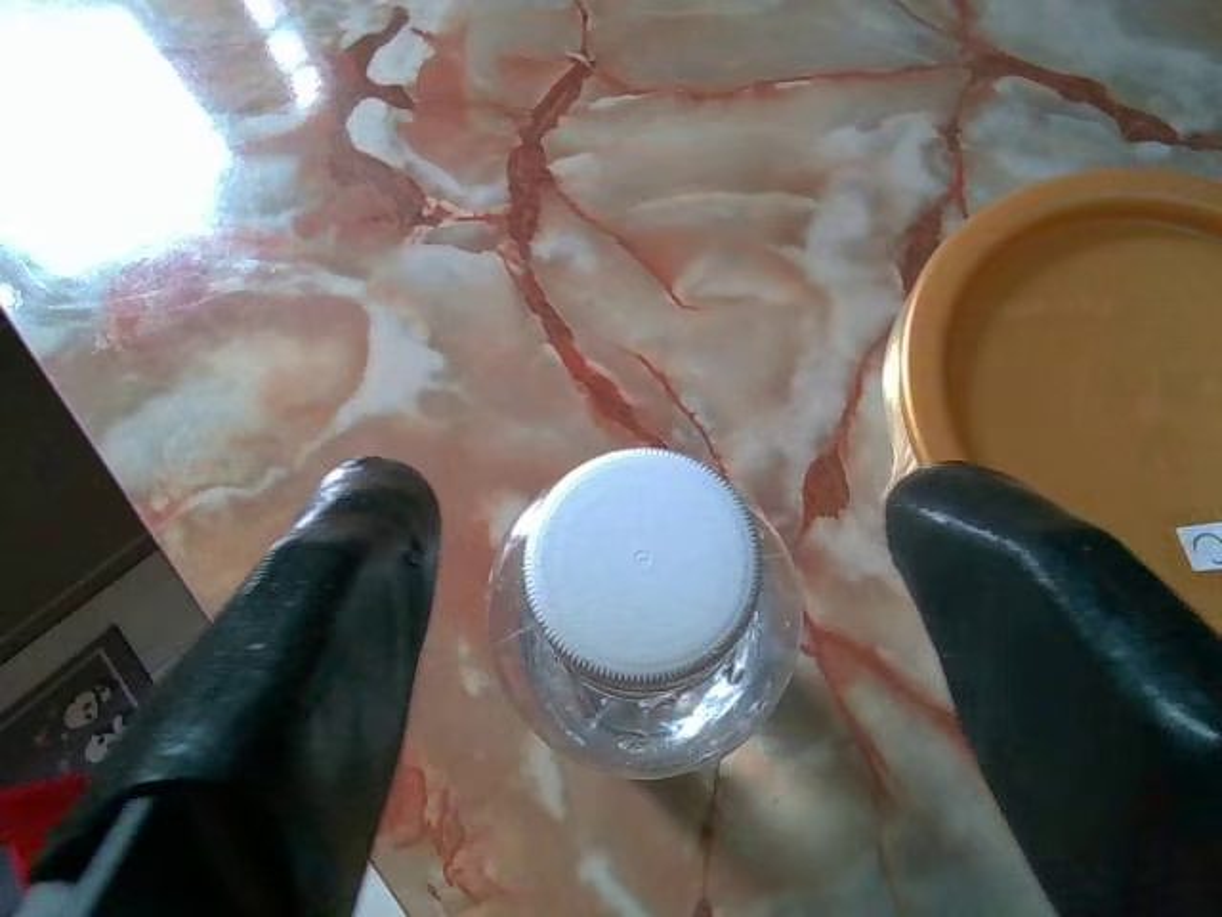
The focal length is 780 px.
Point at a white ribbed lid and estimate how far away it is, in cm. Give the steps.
Position in the image: (642, 545)
Endpoints: (641, 449), (641, 682)
Size in the image = 682 − 449 = 233 px
Actual size ≈ 2.8 cm
Depth = focal length × actual size / size in the image = 780 × 2.8 / 233 = 9.4 cm
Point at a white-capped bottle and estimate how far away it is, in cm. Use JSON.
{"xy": [646, 597], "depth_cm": 8.8}
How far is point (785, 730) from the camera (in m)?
0.21
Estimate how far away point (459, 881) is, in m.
0.20
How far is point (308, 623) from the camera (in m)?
0.07
